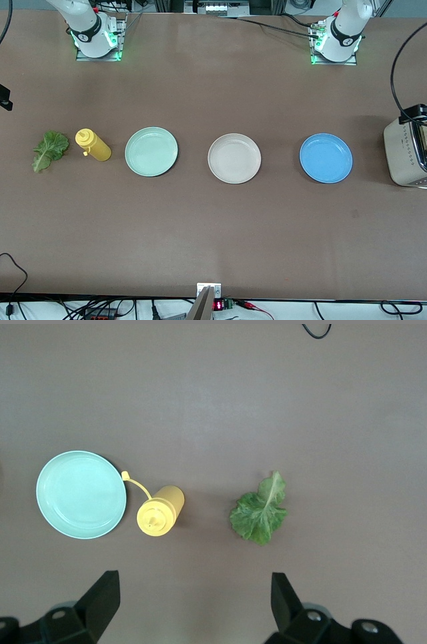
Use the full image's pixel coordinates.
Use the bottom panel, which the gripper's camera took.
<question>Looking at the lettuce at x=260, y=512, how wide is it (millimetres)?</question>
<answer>Approx. 147 millimetres.</answer>
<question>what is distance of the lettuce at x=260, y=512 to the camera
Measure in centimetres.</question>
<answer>Approx. 57.8 centimetres.</answer>
